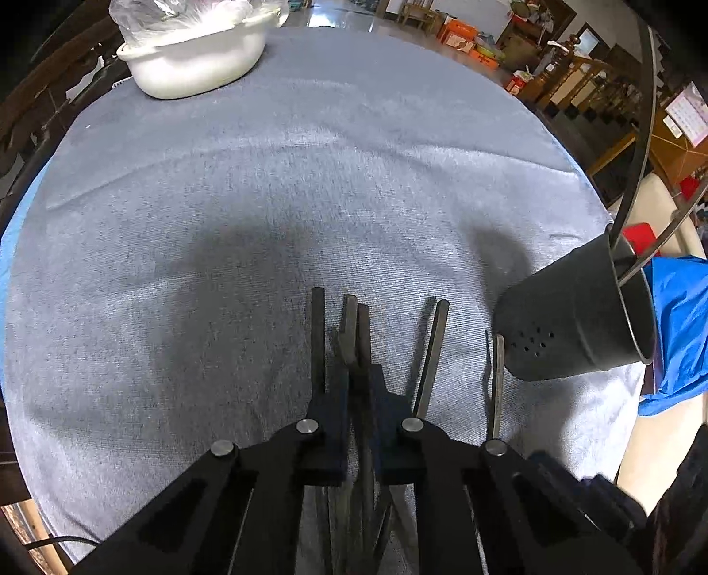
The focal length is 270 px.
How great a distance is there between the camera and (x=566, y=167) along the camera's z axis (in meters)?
0.312

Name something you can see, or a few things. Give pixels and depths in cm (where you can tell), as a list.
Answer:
- white basin (195, 57)
- dark metal cup (574, 319): 10.2 cm
- grey-clothed counter (309, 177): 17.4 cm
- clear plastic bag (177, 17)

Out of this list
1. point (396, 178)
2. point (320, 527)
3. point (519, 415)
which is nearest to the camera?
point (320, 527)

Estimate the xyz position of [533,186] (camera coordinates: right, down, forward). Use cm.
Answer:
(21.5, -14.0, 24.9)

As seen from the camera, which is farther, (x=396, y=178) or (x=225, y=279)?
(x=396, y=178)

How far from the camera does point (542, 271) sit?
136mm

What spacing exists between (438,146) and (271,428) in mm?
266

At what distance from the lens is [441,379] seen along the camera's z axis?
152 millimetres

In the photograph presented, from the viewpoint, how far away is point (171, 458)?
0.338 feet

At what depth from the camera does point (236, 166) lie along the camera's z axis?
165mm

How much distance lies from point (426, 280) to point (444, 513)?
0.464ft

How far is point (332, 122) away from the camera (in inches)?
7.86

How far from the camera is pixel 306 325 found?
0.144 metres

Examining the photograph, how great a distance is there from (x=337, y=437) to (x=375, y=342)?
0.253 feet

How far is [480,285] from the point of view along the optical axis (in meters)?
0.179

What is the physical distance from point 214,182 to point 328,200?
82 mm

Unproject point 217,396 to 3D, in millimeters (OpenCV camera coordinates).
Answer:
(-69, 47, 121)

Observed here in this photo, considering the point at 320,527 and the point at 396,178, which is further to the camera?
the point at 396,178
